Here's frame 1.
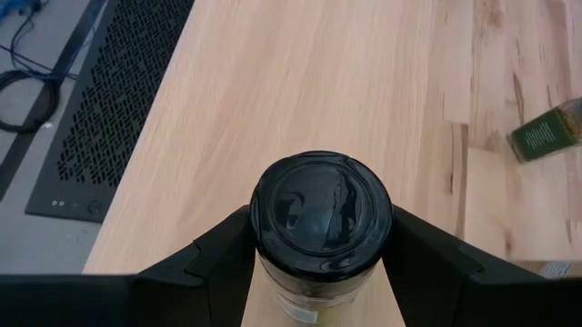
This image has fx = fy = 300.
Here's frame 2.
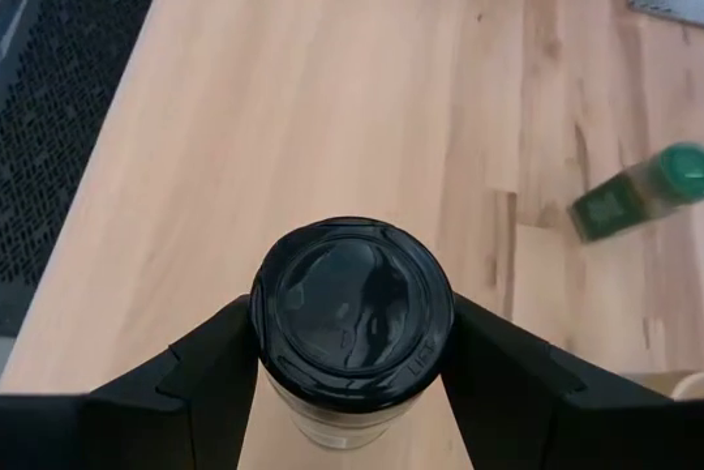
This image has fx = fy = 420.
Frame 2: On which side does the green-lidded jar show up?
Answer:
Right.
